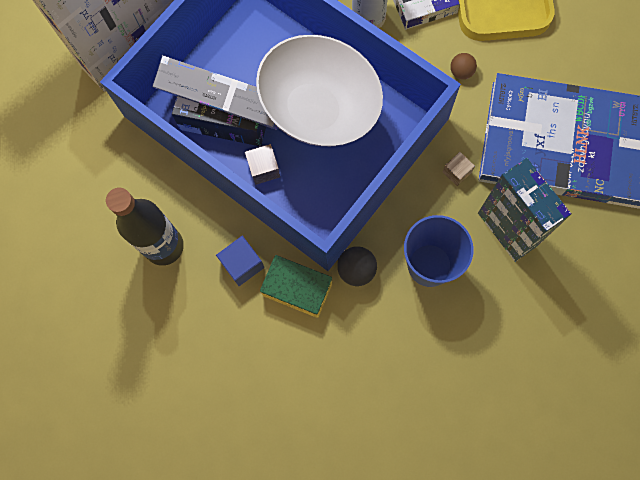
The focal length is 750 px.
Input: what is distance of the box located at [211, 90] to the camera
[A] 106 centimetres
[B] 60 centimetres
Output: A
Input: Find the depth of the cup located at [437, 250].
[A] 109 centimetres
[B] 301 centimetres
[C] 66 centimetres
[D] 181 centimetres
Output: A
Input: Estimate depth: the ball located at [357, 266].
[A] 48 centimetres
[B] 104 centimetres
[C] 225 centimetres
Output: B
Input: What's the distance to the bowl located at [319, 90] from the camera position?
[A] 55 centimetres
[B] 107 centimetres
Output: B
